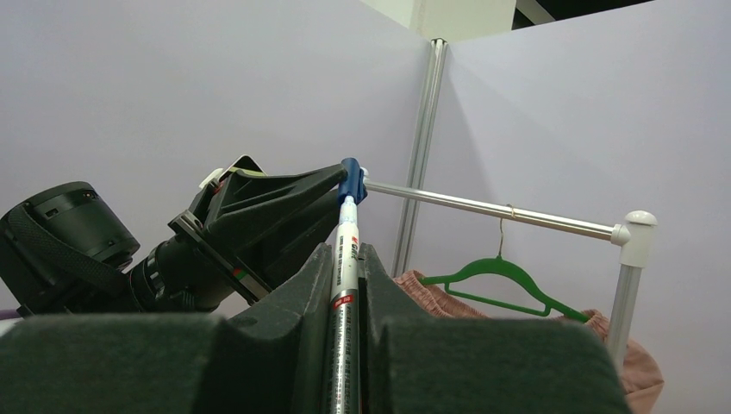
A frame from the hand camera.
I'm trying to figure out if the surface at 387,304 or the surface at 590,355 is closer to the camera. Which? Tell me briefly. It's the surface at 590,355.
Can you tell if the surface at 123,65 is closer to the camera than the surface at 402,66? Answer yes or no. yes
What's the depth to the surface at 616,390? Tell me briefly. The surface at 616,390 sits about 1.2 in away.
Distance of the surface at 244,23 from the lens? Tell me briefly. Depth: 25.3 in.
What distance separates the surface at 436,200 from the camera? Tell me briefly. Looks like 24.7 in.
